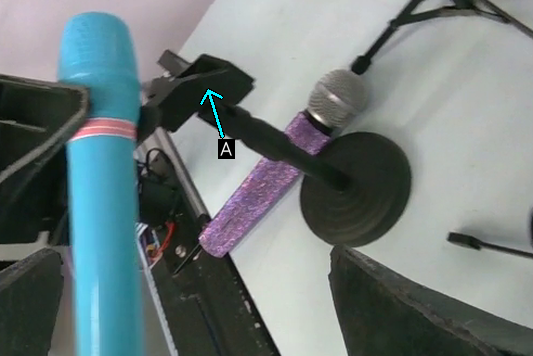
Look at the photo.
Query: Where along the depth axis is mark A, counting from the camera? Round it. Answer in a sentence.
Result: From the lens, mark A is about 29 cm away.
